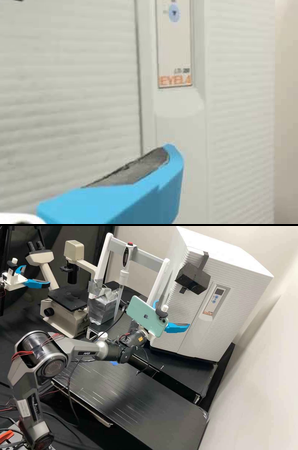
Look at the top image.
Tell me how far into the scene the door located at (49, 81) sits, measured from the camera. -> 11.1cm
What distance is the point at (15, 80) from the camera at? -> 10.4cm
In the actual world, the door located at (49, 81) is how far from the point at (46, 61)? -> 0.7cm
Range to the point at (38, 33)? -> 10.8cm
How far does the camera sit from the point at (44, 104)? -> 11.1cm
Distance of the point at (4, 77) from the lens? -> 10.2cm
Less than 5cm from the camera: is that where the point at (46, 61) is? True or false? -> False
